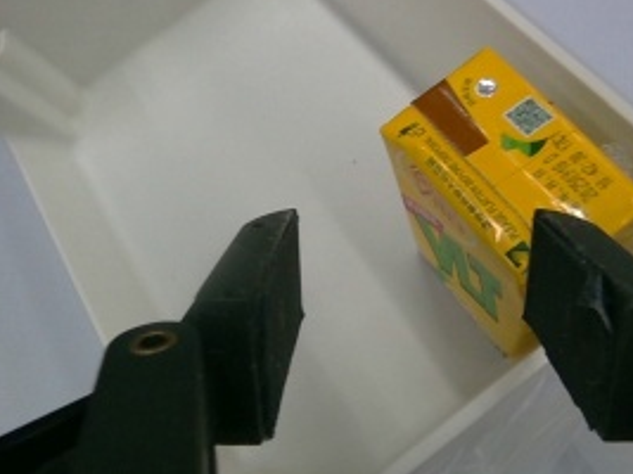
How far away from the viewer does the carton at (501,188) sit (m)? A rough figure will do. 0.12 meters
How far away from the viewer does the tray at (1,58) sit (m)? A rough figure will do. 0.28 meters
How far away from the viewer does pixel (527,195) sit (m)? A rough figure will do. 0.12 meters
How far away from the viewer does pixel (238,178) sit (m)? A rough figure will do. 0.28 meters
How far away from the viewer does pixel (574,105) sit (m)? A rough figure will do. 0.17 meters
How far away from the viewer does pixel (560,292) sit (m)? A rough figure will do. 0.08 meters
